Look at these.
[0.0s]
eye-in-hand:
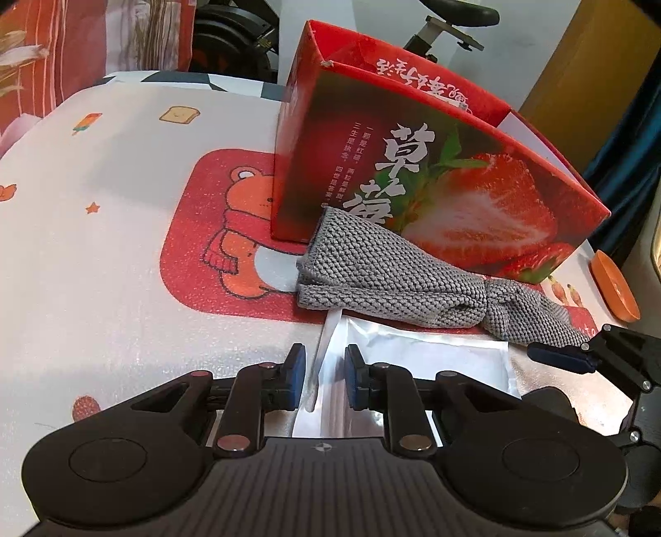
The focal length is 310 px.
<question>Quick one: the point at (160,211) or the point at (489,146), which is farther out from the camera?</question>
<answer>the point at (160,211)</answer>
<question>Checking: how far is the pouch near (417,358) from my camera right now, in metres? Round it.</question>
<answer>0.19 meters</answer>
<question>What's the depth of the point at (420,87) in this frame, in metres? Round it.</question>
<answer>0.33 meters</answer>
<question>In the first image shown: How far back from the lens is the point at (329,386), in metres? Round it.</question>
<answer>0.16 meters</answer>
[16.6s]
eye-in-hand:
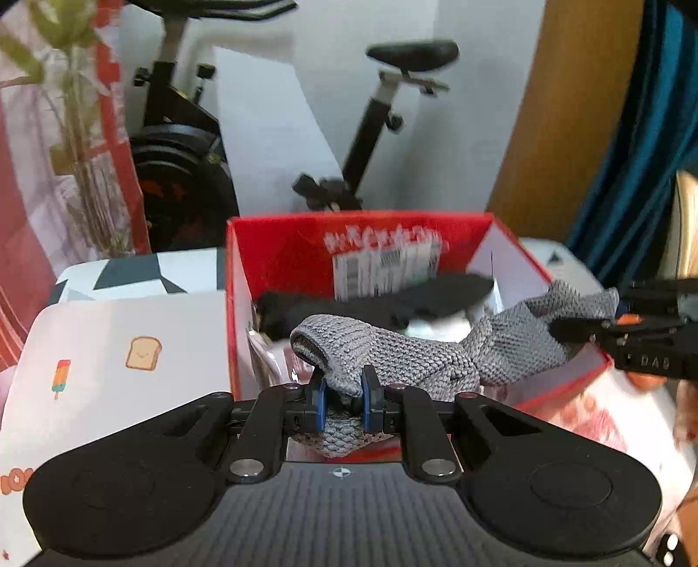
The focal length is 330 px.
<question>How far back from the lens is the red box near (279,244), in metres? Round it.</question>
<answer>0.32 meters</answer>
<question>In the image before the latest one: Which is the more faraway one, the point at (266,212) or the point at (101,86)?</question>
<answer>the point at (101,86)</answer>
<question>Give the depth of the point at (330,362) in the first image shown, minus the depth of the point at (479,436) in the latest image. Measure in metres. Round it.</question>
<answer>0.10 meters</answer>
